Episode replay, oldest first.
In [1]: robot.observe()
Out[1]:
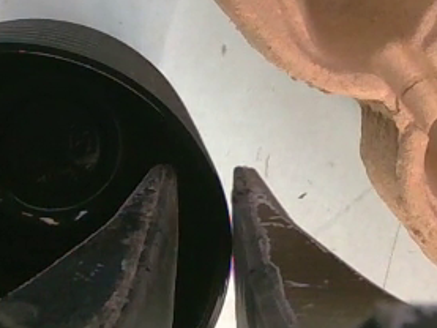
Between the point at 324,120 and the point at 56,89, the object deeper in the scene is the point at 324,120.
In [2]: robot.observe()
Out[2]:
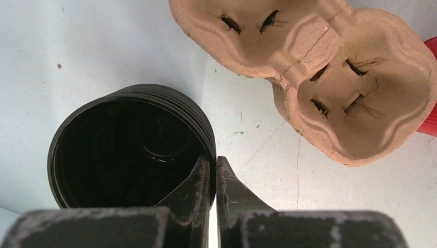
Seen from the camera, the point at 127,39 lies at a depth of 25 centimeters.
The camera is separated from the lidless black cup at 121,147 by 21 centimeters.
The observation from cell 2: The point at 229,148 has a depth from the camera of 28 centimeters.
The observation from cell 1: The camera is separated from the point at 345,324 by 7 centimeters.
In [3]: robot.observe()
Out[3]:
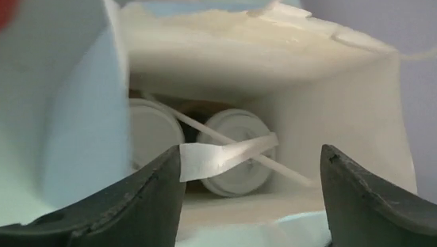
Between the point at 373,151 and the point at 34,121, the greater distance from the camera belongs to the point at 34,121.
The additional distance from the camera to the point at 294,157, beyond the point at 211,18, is 14 centimeters.
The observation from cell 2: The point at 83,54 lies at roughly 25 centimeters from the camera.
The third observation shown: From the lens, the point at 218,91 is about 37 centimeters away.
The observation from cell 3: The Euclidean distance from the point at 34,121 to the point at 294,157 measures 26 centimeters.
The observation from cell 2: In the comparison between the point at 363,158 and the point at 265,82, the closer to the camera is the point at 363,158.
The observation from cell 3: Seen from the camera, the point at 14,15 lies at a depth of 36 centimeters.
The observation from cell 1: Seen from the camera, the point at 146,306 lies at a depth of 8 centimeters.
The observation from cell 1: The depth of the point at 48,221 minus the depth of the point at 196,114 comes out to -6 centimeters.
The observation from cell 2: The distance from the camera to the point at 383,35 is 19 centimeters.
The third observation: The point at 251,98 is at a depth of 39 centimeters.
